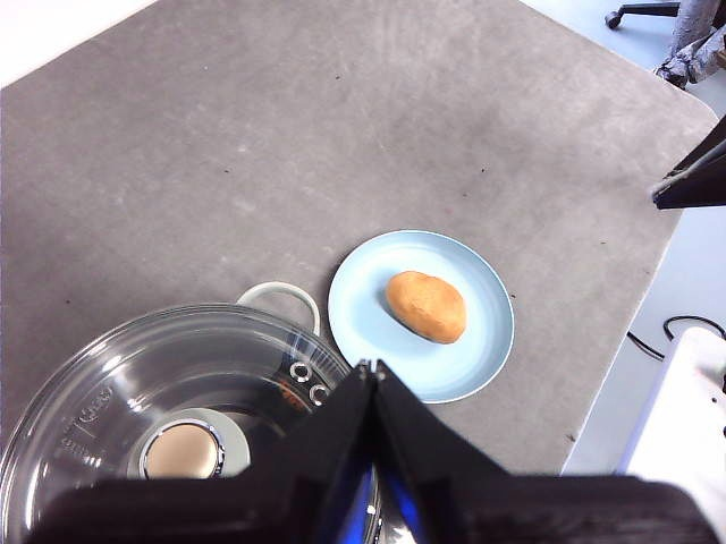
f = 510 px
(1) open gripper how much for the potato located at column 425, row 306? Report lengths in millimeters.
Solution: roughly 62 mm
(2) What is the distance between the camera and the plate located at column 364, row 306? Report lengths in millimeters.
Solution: roughly 561 mm
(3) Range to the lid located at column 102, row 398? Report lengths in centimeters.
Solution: roughly 37.0 cm
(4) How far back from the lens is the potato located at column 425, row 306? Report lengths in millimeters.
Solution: roughly 511 mm
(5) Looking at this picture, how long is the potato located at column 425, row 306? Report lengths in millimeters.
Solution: roughly 90 mm
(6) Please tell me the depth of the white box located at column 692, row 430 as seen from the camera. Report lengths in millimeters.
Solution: roughly 600 mm
